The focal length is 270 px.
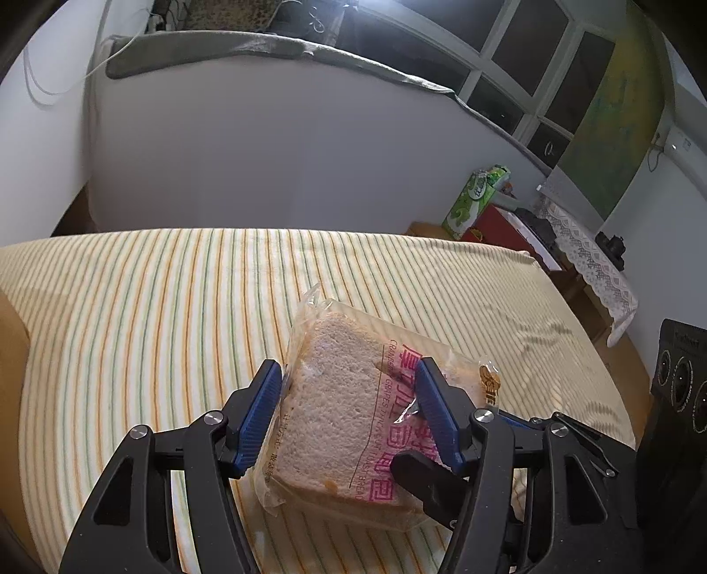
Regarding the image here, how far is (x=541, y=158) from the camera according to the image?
5.068 feet

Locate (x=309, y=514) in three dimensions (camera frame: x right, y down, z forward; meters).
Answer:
(-0.018, 0.103, 0.095)

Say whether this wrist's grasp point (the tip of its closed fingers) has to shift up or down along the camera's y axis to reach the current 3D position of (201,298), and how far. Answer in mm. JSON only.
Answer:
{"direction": "up", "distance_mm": 33}

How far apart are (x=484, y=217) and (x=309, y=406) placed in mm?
880

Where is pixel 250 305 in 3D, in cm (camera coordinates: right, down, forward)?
(-6.3, 0.7, 16.4)

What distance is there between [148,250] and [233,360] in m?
0.11

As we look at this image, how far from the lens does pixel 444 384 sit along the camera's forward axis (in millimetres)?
88

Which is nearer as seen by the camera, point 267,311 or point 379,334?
point 379,334

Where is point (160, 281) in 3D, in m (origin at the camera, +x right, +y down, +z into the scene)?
(-0.125, -0.009, 0.149)

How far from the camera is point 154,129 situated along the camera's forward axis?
1.232 ft

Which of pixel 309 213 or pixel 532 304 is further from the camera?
pixel 309 213

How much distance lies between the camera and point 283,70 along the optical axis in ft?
1.29

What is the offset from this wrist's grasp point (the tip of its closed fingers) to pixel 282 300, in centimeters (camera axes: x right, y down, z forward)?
(-4.4, -3.1, 4.5)

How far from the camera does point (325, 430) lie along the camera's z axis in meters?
0.08

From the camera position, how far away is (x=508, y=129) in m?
1.49

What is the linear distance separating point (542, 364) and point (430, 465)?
0.761 ft

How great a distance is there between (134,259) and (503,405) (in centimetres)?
30.0

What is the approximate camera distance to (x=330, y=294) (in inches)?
7.62

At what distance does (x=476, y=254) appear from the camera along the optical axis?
0.32 meters

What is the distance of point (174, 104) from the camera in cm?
35.9

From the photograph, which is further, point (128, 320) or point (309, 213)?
point (309, 213)

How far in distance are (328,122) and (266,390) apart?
61.0cm

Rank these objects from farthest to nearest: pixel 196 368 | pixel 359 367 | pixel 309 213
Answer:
pixel 309 213
pixel 196 368
pixel 359 367

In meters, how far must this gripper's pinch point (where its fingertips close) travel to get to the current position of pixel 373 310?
0.07

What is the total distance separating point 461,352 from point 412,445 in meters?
0.13

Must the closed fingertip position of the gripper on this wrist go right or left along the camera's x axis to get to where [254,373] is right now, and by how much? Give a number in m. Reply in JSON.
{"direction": "left", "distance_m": 0.051}

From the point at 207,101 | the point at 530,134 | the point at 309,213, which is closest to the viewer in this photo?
the point at 207,101
